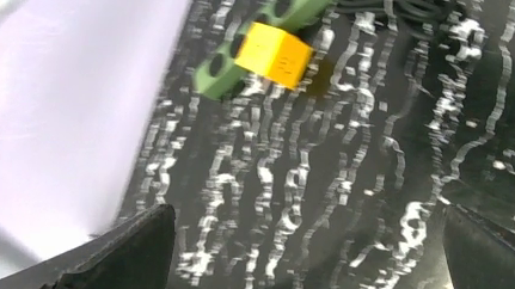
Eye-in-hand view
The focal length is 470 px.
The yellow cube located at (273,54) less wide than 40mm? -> no
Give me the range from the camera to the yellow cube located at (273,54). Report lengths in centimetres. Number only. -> 55.8
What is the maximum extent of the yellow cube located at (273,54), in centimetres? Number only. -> 8.4
